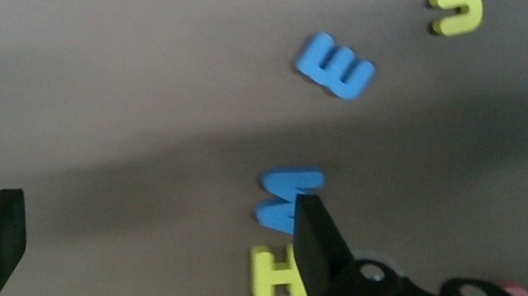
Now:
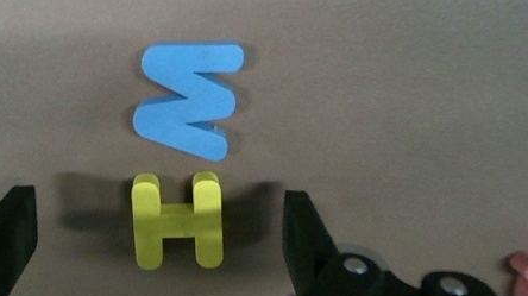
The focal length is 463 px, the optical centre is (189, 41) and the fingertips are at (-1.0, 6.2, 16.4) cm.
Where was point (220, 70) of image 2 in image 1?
[310, 186]
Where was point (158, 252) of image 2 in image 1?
[269, 293]
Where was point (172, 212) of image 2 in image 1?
[278, 268]
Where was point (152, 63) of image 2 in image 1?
[270, 182]
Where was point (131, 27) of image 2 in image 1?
[257, 160]
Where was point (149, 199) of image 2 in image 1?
[265, 261]
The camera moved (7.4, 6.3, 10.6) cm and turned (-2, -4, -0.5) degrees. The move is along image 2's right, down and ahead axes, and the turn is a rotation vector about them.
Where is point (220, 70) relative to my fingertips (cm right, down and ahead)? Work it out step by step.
Same point in image 1: (310, 186)
Lens distortion: small
With the camera's turn undone = (310, 186) rotated by (2, 4, 0.5) degrees = (343, 172)
Disparity in x = 343 − 220 = 123 px
Pixels from centre = 343 − 189 = 154 px
Depth = (focal length × move right − pixels from centre × move ahead) ÷ disparity = (463 × 7.4 − 154 × 10.6) ÷ 123 = (3426.2 − 1632.4) ÷ 123 = 1793.8 ÷ 123 = 14.6 cm
Right of the camera = (x − centre x) × depth ÷ focal length = (220 − 189) × 14.6 ÷ 463 = 1.0 cm
Down from the camera = (y − centre y) × depth ÷ focal length = (70 − 41) × 14.6 ÷ 463 = 0.9 cm
Offset = (right, down, depth) − fingertips = (1.0, 0.9, 14.6) − (-1.0, 6.2, 16.4) = (2.0, -5.3, -1.8) cm
Is that point where the fingertips would close? no
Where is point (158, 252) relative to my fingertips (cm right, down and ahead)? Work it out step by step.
Same point in image 1: (269, 293)
Lens distortion: small
With the camera's turn undone = (269, 293) rotated by (2, 4, 0.5) degrees = (299, 277)
Disparity in x = 299 − 158 = 141 px
Pixels from centre = 299 − 189 = 110 px
Depth = (focal length × move right − pixels from centre × move ahead) ÷ disparity = (463 × 7.4 − 110 × 10.6) ÷ 141 = (3426.2 − 1166) ÷ 141 = 2260.2 ÷ 141 = 16.0 cm
Right of the camera = (x − centre x) × depth ÷ focal length = (158 − 189) × 16.0 ÷ 463 = -1.1 cm
Down from the camera = (y − centre y) × depth ÷ focal length = (252 − 41) × 16.0 ÷ 463 = 7.3 cm
Offset = (right, down, depth) − fingertips = (-1.1, 7.3, 16.0) − (-1.0, 6.2, 16.4) = (-0.1, 1.1, -0.4) cm
Is that point where the fingertips would close? maybe
